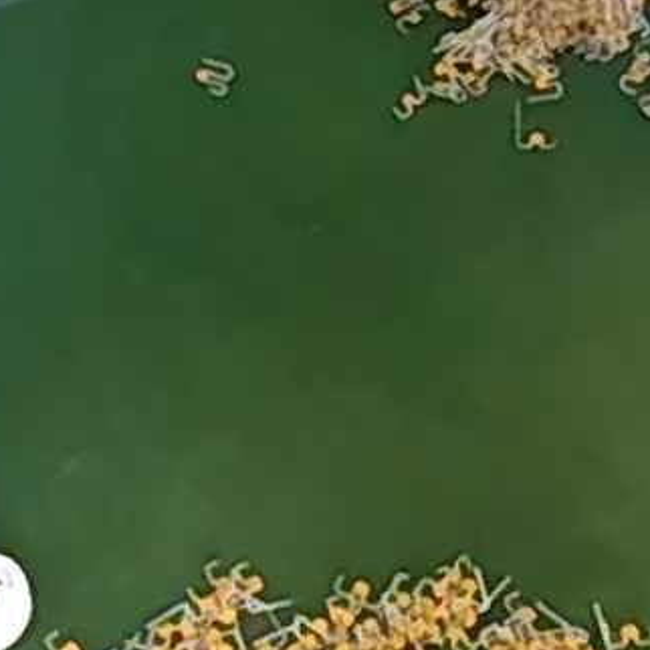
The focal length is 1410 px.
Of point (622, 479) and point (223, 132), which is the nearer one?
point (622, 479)

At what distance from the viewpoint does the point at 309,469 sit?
1.145 ft

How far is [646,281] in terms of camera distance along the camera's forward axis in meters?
0.370

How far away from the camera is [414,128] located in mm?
403

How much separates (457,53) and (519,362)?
0.350ft

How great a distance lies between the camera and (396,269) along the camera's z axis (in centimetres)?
37.7

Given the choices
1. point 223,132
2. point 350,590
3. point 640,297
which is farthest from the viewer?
point 223,132

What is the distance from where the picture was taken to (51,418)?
1.170 ft

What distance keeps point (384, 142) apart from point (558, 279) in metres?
0.066

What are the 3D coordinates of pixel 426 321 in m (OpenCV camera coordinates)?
(0.027, -0.001, 0.368)

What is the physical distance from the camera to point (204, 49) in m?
0.420

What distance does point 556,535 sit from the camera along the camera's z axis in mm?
335

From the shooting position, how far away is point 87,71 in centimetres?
41.8

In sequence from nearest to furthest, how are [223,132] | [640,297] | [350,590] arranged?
[350,590] → [640,297] → [223,132]

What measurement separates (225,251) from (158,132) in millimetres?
46

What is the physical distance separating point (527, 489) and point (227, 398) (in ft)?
0.258

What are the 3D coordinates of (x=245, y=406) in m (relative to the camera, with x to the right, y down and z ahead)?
(-0.020, 0.020, 0.359)

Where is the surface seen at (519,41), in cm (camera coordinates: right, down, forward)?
(5.8, -8.4, 41.4)

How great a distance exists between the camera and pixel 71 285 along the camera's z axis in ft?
1.245

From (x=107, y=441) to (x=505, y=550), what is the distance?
0.330ft

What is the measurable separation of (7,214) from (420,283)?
4.56 inches

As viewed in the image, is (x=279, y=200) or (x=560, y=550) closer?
(x=560, y=550)

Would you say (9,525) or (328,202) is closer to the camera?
(9,525)
